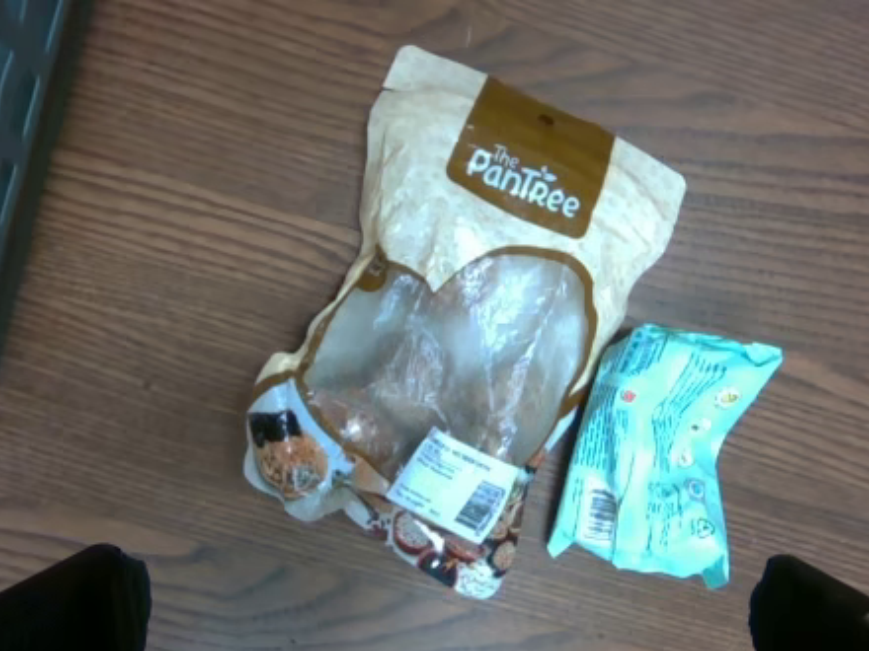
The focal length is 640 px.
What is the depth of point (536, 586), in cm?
31.3
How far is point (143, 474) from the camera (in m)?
0.299
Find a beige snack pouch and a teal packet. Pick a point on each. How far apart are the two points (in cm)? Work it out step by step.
Beige snack pouch: pixel (409, 417), depth: about 27.4 cm
Teal packet: pixel (682, 381), depth: about 28.5 cm
Offset in the image plane: about 12.1 cm
Depth offset = 28.5 - 27.4 = 1.1 cm
Straight-line distance = sqrt(offset in the image plane^2 + depth offset^2) = sqrt(12.1^2 + 1.1^2) = 12.1 cm
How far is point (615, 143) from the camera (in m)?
0.308
